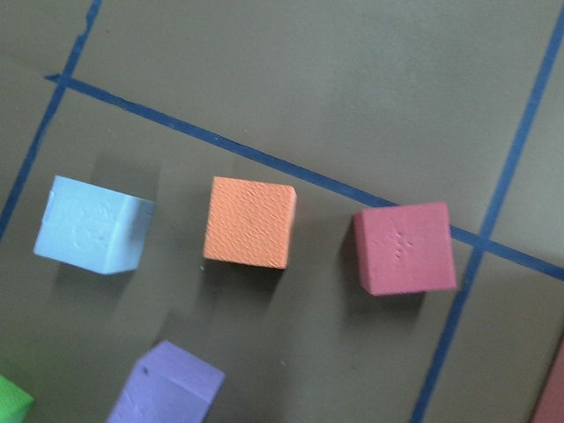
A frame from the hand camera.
### Distance of the point at (48, 346) from the lens, in cm?
36.0cm

### how far apart the point at (476, 335) and the point at (178, 297)
Give it in cm.
25.5cm

### How far does the point at (178, 297) lie from the point of view of this shot, in cm?
35.7cm

### What's the z-distance of the point at (302, 260) from the camera, in cm?
35.2cm

### Looking at this photo, what's the depth of the point at (11, 331), in cm?
36.3cm

### Tell me how far it is between the point at (20, 84) and the point at (302, 260). Give it in cm.
30.8cm

### Estimate depth: the point at (476, 335). Give it in cm.
33.9cm

### Tell me how far into the scene the point at (20, 84) sits, measured from the camera. Give it in cm.
37.8cm

